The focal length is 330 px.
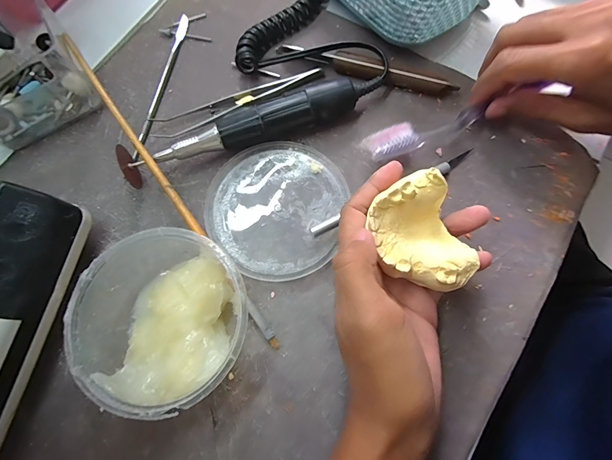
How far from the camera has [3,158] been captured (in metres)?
0.259

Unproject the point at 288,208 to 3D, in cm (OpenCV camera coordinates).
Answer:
(-1.3, -1.6, 24.1)

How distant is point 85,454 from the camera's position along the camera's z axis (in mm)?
202

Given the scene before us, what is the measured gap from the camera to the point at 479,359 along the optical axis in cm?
21.3

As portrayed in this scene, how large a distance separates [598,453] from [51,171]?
1.447 feet

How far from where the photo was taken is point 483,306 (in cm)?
22.1

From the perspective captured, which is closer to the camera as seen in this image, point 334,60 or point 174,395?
point 174,395

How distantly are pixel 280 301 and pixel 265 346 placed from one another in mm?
31

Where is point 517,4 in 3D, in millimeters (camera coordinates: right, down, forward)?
(190, -202, 294)

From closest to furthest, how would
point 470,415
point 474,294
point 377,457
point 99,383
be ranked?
point 377,457 < point 99,383 < point 470,415 < point 474,294

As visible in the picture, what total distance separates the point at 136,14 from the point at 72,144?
142 mm

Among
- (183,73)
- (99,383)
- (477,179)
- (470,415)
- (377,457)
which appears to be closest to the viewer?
(377,457)

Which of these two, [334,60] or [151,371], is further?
[334,60]

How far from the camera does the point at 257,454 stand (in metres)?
0.201

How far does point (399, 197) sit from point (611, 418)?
23.6cm

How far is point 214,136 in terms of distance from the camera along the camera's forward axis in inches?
9.33

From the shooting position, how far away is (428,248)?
196mm

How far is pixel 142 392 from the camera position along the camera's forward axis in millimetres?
184

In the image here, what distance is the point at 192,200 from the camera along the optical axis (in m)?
0.247

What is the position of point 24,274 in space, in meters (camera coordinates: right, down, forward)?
(-0.162, 0.026, 0.188)

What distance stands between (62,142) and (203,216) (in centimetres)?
13.9

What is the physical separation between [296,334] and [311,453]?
7.0 cm

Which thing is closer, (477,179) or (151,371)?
(151,371)
